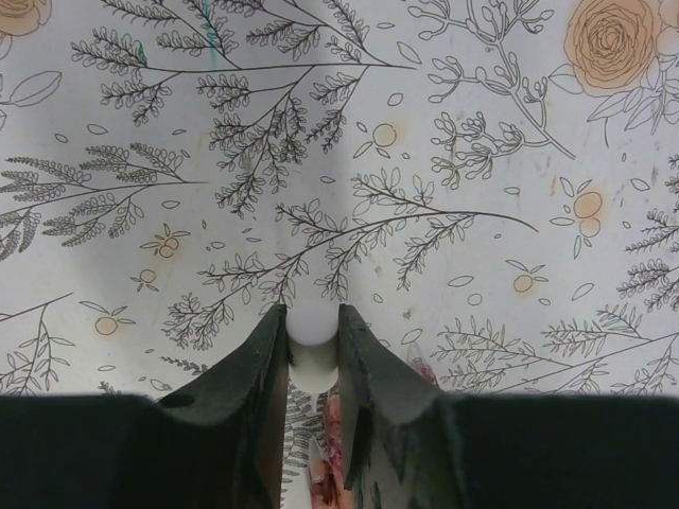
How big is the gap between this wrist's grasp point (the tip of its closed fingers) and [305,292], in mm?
41

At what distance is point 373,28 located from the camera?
169mm

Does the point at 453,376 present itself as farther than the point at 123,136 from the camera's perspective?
Yes

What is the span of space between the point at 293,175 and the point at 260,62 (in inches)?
1.67

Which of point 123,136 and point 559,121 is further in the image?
point 559,121

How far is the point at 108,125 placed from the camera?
162 millimetres

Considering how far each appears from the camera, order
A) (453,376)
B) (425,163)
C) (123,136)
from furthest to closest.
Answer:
(453,376)
(425,163)
(123,136)

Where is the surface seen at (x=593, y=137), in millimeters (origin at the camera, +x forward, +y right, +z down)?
(193, 104, -48)

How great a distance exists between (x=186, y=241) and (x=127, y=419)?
15.3 centimetres

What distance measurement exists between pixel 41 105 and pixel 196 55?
5.8 cm

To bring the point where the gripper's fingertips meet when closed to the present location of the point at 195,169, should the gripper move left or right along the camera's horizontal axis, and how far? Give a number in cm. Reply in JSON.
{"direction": "left", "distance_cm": 4.6}

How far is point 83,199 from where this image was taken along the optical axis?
0.167m

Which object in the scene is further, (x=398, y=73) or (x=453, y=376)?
(x=453, y=376)

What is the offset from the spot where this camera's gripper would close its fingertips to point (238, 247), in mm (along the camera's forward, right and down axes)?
(32, -32, -23)

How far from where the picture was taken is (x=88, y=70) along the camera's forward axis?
0.157 meters

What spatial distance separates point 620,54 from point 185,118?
171 millimetres

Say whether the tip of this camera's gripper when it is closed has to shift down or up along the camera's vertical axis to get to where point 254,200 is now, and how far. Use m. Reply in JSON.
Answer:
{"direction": "up", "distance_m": 0.041}

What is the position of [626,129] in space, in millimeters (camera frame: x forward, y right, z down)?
(194, 118, -51)

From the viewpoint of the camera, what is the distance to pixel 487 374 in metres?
0.213

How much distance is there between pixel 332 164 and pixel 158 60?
0.073 m

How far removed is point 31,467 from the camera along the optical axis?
0.096ft

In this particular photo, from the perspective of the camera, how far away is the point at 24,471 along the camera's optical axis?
0.095 ft

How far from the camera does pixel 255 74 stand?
0.166m

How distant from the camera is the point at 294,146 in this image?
6.87 inches

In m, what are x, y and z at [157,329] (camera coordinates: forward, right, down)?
(0.183, -0.075, 0.031)

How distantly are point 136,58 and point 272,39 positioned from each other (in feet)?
0.159

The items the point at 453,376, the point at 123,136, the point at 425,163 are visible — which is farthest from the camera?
the point at 453,376
